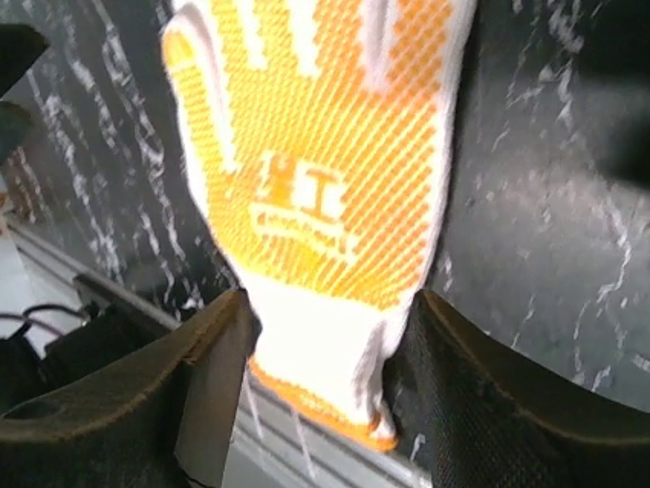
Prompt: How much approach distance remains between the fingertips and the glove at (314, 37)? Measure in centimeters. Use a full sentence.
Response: Along where the gripper points, the separation between its tips and the glove at (314, 37) is 8.3cm.

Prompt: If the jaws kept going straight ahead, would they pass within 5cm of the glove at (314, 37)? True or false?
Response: true

